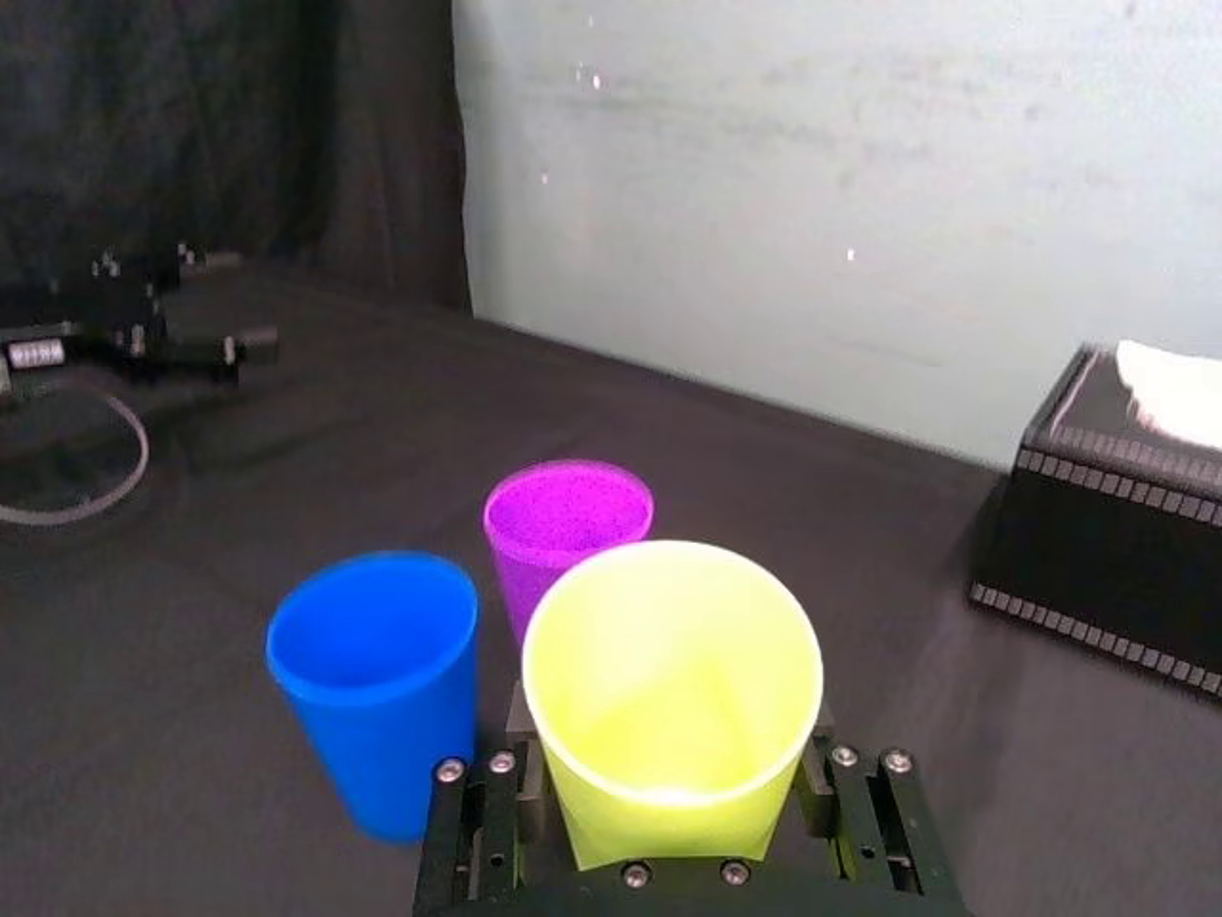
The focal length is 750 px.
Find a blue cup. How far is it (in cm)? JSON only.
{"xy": [371, 640], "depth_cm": 26.9}
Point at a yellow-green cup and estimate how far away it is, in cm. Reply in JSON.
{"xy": [673, 663], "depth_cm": 18.1}
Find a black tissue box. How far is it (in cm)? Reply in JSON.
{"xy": [1100, 549], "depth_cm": 30.7}
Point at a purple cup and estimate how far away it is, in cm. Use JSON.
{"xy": [554, 514], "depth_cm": 31.8}
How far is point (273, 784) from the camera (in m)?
0.274
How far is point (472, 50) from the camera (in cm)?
91.0
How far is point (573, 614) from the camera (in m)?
0.167
